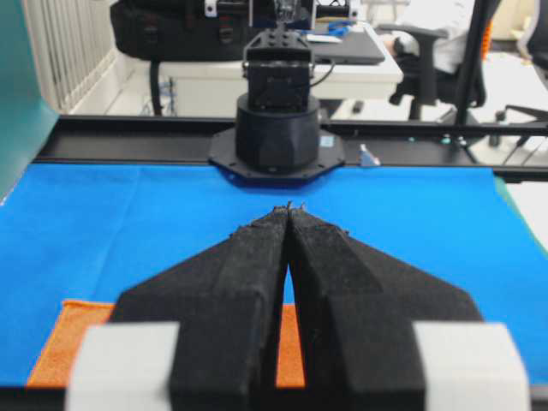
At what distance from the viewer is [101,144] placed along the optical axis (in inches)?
35.22

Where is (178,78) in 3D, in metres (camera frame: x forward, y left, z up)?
(1.340, 0.211, 0.304)

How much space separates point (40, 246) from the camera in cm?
64.6

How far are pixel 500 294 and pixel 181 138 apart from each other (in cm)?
84.7

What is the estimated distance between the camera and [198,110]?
1.378m

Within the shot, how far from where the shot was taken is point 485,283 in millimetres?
107

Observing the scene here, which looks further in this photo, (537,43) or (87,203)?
(537,43)

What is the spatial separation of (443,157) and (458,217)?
183 millimetres

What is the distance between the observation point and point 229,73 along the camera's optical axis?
1.327 meters

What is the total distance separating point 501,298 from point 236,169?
2.274 ft

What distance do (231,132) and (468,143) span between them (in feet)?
1.305

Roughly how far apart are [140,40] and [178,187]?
0.634 m

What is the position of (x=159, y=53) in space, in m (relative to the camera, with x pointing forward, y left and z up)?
(1.284, 0.247, 0.350)

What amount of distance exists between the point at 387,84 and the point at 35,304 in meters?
1.358

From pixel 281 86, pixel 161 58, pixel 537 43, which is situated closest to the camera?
pixel 281 86

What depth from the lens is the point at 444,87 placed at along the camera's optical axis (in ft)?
6.024

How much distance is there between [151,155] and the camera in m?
0.860

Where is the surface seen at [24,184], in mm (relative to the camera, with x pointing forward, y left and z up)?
(778, 343, 25)

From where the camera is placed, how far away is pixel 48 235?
2.182 ft

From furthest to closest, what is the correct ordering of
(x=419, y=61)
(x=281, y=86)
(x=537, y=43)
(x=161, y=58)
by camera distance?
(x=537, y=43) → (x=419, y=61) → (x=161, y=58) → (x=281, y=86)

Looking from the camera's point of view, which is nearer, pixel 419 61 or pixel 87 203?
pixel 87 203

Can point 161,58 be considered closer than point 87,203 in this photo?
No

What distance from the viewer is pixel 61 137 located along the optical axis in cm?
91.7
